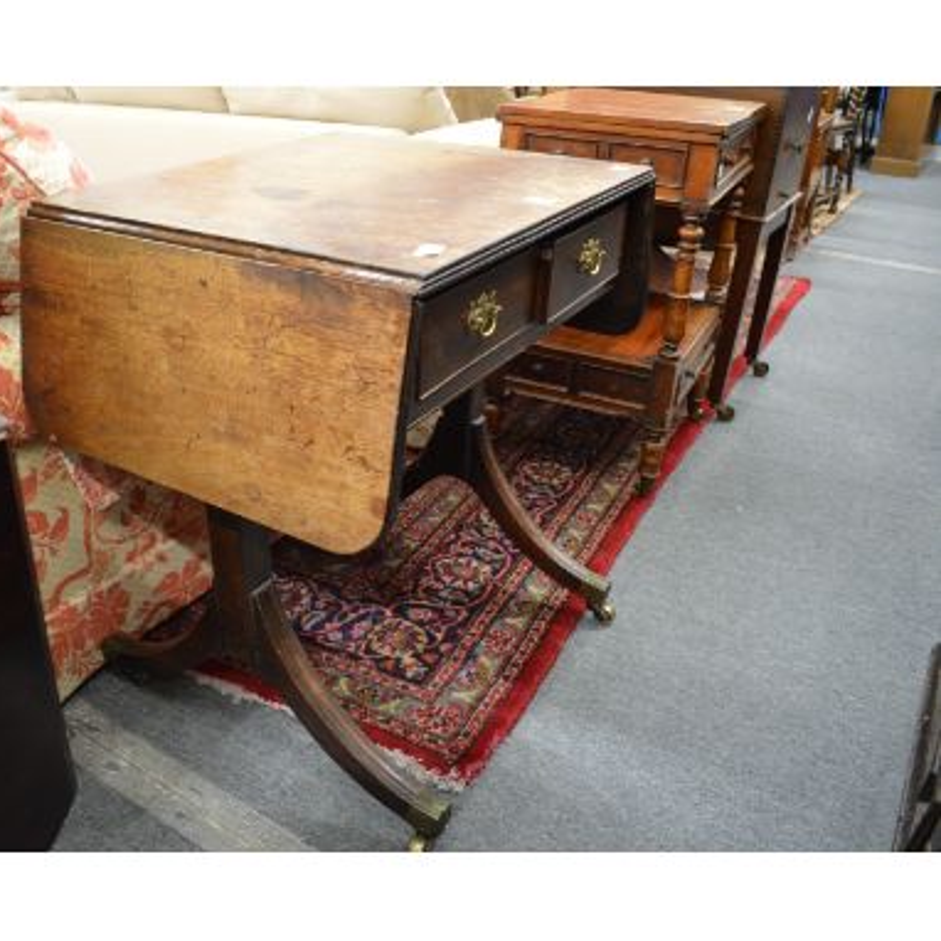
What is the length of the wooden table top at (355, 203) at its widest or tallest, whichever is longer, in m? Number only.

0.875

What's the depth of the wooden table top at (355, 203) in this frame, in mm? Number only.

1946

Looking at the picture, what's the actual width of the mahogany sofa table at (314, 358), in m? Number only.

0.865

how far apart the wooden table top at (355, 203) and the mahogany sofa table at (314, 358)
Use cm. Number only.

30.3

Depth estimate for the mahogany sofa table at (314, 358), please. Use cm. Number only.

176.7

